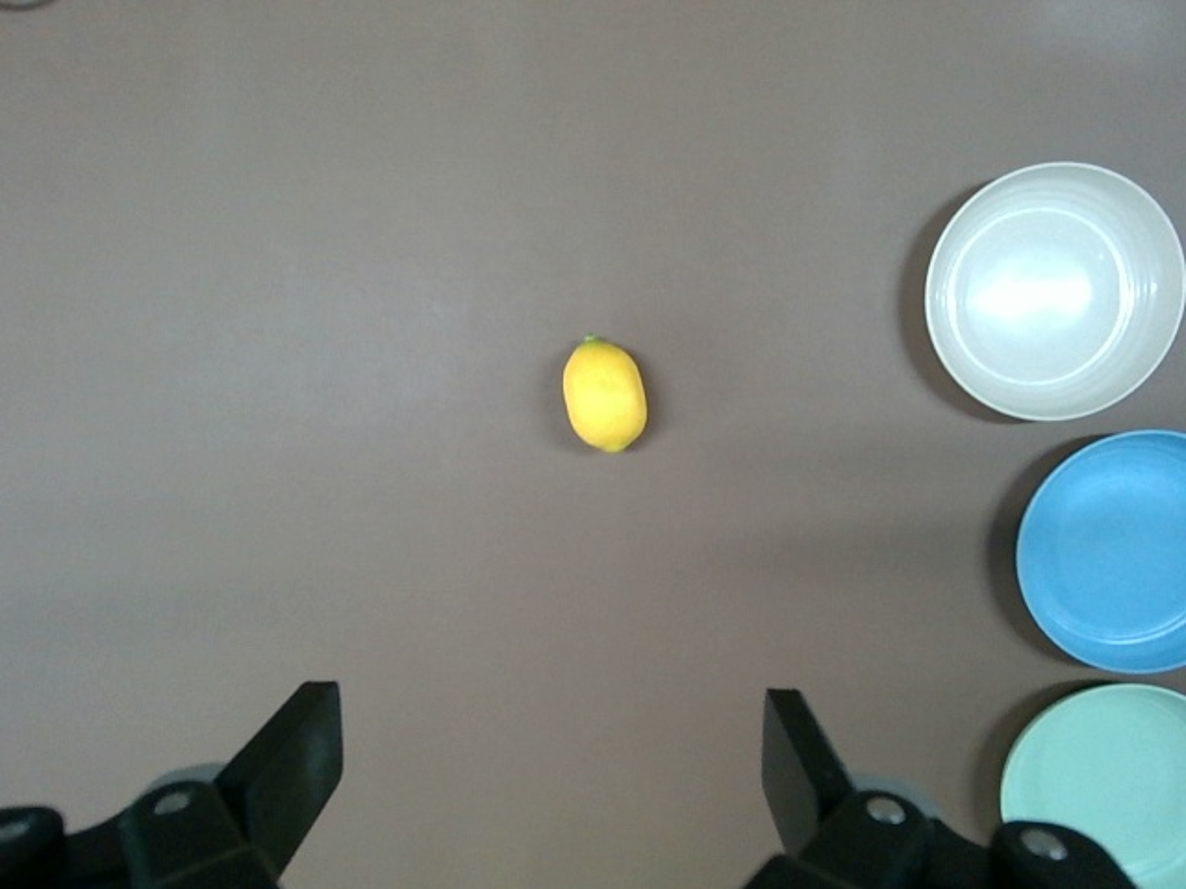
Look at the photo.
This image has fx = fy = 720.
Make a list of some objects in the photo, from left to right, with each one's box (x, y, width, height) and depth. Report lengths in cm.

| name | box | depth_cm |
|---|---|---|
| yellow lemon | [563, 337, 84, 115] | 53.7 |
| white plate | [927, 163, 259, 257] | 56.9 |
| mint green plate | [1001, 683, 185, 206] | 59.8 |
| blue plate | [1017, 430, 169, 244] | 58.5 |

